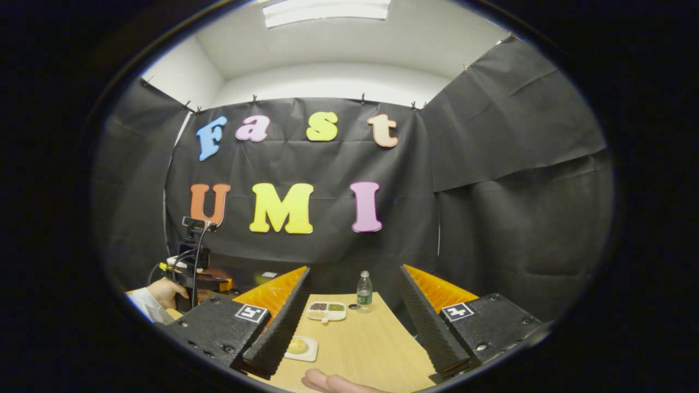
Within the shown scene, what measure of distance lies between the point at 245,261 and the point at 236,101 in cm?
149.2

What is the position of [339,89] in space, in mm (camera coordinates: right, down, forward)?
(-100, -1117, 1257)

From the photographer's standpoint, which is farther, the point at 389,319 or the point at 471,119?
the point at 471,119

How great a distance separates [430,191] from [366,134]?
0.59 meters

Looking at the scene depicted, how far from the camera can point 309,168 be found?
1.01m

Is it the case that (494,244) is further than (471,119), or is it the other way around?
(471,119)

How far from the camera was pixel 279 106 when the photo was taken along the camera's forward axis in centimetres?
105.5

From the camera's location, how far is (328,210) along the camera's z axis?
0.95 metres

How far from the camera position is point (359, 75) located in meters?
1.42

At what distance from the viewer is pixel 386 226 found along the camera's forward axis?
0.97 metres

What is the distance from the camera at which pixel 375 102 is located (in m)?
1.19

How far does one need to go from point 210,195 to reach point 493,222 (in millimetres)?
1516

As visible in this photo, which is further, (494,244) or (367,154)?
(367,154)

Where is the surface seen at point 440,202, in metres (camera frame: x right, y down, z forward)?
(0.542, 0.015, 0.958)

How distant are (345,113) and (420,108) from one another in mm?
682

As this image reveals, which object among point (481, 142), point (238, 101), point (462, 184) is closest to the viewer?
point (481, 142)

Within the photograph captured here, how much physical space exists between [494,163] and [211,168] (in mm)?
1571

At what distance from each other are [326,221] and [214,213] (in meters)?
0.70

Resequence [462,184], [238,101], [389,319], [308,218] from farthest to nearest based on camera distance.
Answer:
[238,101] → [308,218] → [462,184] → [389,319]

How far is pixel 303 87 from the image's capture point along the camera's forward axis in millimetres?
1213

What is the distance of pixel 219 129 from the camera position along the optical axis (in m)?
0.90

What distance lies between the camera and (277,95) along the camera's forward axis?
3.705 feet

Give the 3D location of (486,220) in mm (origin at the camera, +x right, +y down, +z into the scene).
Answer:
(601, 104, 593)
